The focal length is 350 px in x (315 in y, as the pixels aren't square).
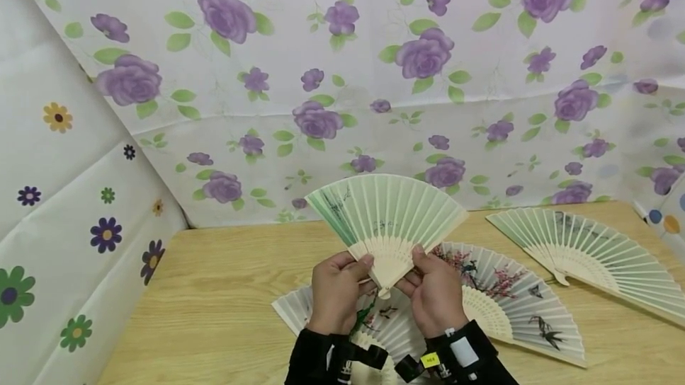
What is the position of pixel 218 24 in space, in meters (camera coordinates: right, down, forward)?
(-0.177, -0.268, 0.518)

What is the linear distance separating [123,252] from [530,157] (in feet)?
2.460

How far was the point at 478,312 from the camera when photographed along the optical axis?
555 mm

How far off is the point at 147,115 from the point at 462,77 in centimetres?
51.2

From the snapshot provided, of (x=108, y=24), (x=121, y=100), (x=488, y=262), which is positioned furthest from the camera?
(x=488, y=262)

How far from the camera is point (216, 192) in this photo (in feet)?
2.412

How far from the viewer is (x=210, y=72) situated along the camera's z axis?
573mm

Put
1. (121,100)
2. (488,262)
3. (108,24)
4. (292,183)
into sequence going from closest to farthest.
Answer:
(108,24), (121,100), (488,262), (292,183)

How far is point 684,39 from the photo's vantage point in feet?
1.588

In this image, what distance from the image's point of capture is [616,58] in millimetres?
530

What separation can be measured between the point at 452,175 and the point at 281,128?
0.347 m

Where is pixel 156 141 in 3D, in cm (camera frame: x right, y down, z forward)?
(-31.4, -9.6, 62.2)

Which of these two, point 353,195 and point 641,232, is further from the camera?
point 641,232

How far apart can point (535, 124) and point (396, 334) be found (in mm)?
469

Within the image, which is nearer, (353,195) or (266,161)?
(353,195)

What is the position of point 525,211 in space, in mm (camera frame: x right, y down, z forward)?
(397, 46, 725)

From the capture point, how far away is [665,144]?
1.902 ft

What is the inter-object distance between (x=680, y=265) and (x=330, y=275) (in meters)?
0.633

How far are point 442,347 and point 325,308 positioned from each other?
153 mm

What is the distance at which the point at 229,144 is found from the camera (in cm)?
65.9

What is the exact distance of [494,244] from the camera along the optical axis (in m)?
0.674

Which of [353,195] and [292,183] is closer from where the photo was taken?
[353,195]

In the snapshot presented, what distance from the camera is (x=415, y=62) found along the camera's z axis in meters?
0.530
